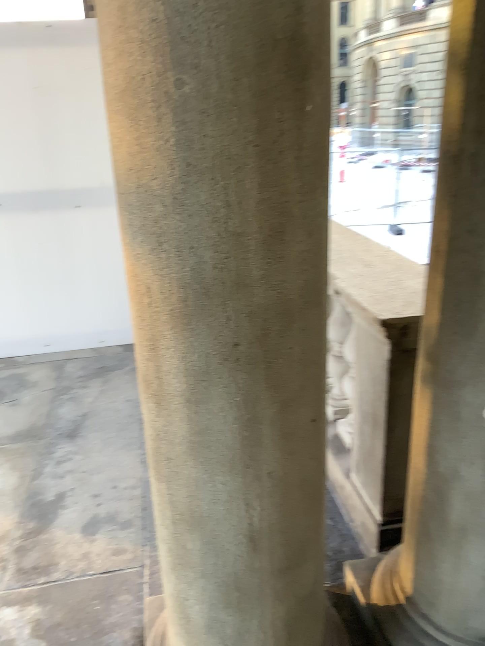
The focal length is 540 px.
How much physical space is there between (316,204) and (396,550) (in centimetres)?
114

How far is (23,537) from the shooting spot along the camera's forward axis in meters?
2.14

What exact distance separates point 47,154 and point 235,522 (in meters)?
3.00

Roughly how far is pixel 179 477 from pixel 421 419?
0.61 m

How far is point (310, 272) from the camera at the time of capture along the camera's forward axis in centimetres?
99

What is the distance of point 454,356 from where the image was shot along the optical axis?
1183 millimetres

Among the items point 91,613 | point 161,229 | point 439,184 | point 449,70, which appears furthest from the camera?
point 91,613

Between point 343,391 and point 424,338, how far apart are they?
109 centimetres

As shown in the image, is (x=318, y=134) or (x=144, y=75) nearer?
(x=144, y=75)

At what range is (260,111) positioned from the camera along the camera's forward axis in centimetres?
82

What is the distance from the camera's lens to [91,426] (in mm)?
2881

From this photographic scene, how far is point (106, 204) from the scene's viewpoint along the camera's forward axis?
3.61 m

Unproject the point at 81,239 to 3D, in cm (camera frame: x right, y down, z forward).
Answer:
(-109, -52, 364)

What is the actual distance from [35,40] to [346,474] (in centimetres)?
298

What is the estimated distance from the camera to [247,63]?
2.61 ft

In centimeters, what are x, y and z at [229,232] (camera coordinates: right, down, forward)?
(-2, -14, 88)

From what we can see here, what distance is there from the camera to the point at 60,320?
3801 millimetres

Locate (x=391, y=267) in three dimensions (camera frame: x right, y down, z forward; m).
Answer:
(0.53, -0.17, 1.88)

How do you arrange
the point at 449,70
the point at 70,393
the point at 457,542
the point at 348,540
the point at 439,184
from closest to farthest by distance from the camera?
the point at 449,70, the point at 439,184, the point at 457,542, the point at 348,540, the point at 70,393

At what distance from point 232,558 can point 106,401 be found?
2151 mm

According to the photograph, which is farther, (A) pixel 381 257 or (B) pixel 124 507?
(B) pixel 124 507

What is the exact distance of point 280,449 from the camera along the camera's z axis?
1056 millimetres
